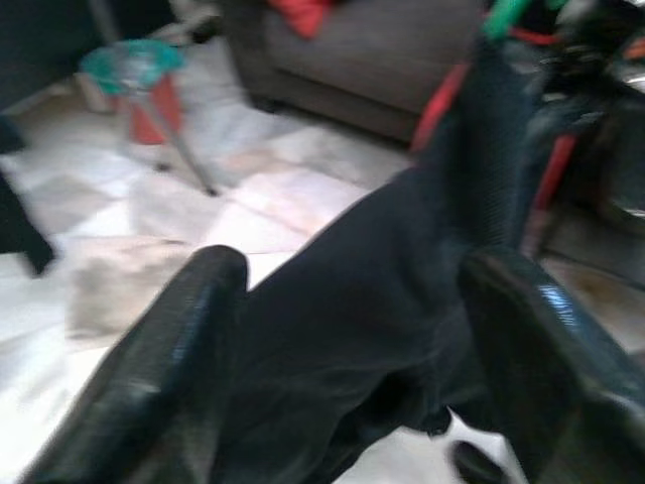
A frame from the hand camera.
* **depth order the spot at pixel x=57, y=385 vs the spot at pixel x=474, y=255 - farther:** The spot at pixel x=57, y=385.
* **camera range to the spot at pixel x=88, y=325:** 94.8 cm.
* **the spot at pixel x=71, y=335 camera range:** 93.3 cm.
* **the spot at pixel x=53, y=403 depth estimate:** 85.3 cm.
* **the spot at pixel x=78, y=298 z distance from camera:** 98.7 cm.
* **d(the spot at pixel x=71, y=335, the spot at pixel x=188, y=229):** 37.8 cm.
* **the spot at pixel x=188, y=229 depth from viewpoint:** 112.5 cm.
